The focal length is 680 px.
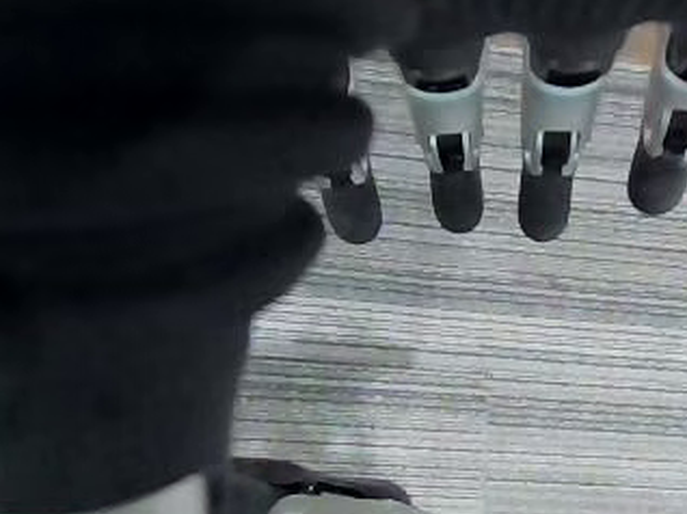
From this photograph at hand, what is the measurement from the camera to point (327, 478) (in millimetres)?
533

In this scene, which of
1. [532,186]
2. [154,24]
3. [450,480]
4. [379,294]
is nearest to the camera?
[154,24]

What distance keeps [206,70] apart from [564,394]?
1.936ft

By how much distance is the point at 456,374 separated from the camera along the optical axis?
59.1 centimetres

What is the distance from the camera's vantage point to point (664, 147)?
165 millimetres

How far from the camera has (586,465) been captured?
56.7cm

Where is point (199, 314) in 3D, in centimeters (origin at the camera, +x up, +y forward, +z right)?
(-0.4, 5.2, -1.0)

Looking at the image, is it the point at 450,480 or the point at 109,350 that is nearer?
the point at 109,350

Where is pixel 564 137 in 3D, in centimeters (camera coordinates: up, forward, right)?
(3.4, 19.0, 6.2)

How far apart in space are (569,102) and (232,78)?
0.474 ft

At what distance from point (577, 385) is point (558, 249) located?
0.424 ft

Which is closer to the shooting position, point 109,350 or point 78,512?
point 109,350

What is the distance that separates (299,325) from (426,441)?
151mm

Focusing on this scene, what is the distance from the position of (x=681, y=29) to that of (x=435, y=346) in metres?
0.526

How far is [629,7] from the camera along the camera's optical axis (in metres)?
0.076

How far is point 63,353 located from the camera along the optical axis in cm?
4.7

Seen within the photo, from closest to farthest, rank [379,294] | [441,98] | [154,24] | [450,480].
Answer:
[154,24]
[441,98]
[450,480]
[379,294]

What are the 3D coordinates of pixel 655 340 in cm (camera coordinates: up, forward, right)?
(-7.6, 59.7, 28.9)

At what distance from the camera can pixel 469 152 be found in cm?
17.3

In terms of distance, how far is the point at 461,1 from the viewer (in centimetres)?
7.7

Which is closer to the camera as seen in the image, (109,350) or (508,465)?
(109,350)

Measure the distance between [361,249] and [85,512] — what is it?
55.6 centimetres

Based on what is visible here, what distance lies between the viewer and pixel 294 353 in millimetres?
597
